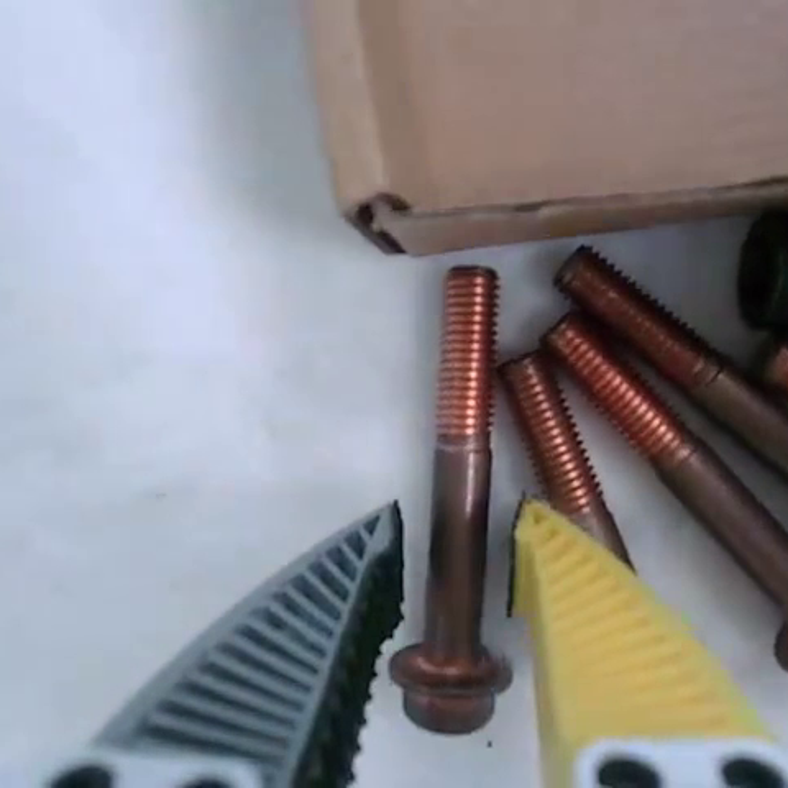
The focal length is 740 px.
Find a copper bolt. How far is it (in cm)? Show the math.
Pixel: (462, 442)
Edge pixels: (439, 359), (452, 735)
Apparent span = sqrt((452 - 439)^2 + (735 - 359)^2) = 376 px
Real span ≈ 6.3 cm
Depth = focal length * real span / apparent span = 740 * 6.3 / 376 = 12.4 cm
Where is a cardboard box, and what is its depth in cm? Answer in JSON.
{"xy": [659, 99], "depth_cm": 12.9}
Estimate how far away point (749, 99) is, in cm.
12.8
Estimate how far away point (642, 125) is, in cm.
12.9
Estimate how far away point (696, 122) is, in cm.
12.9
